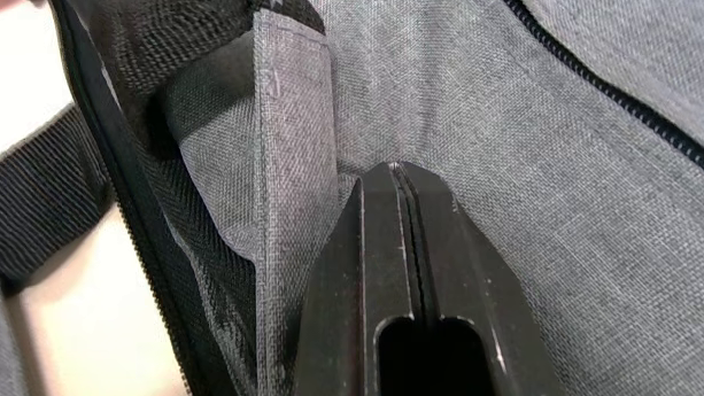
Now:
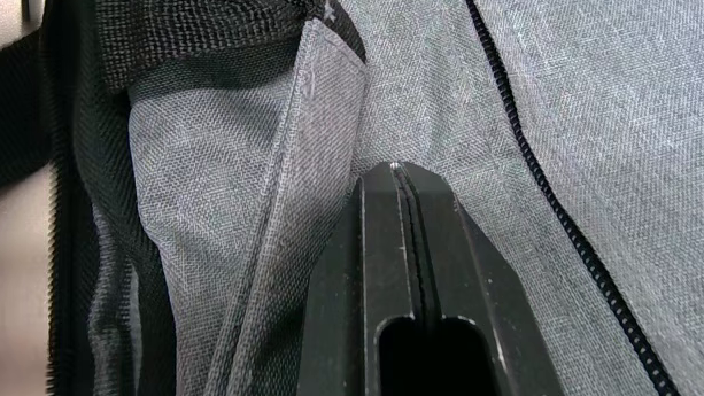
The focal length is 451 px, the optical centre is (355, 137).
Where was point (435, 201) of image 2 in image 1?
on the gripper
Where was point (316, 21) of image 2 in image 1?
moved
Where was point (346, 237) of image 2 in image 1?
on the gripper
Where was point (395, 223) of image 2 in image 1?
on the gripper
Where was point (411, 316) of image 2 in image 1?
on the gripper
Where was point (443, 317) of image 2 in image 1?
on the gripper
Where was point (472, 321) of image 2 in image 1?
on the gripper
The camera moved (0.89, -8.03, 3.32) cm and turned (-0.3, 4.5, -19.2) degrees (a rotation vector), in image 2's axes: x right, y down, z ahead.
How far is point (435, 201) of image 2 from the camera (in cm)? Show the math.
Match in image 1: it moves with the camera, so can't triangulate
Depth by eye ≈ 7.3 cm
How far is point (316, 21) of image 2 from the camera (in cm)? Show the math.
Match in image 1: it moved, so can't triangulate
Depth by eye ≈ 9.5 cm
